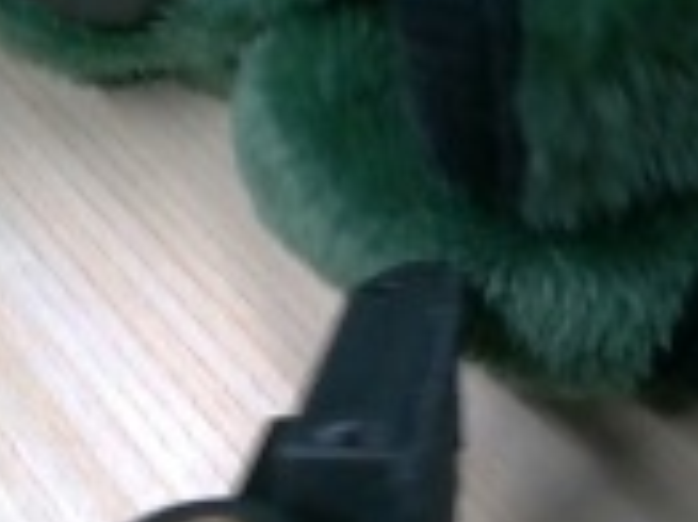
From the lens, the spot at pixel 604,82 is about 4.1 in away.
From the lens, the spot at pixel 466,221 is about 3.9 in away.
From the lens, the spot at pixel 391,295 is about 3.5 in away.
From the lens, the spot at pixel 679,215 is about 3.8 in away.
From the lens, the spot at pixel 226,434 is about 5.2 in away.
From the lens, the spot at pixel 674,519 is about 4.4 in away.
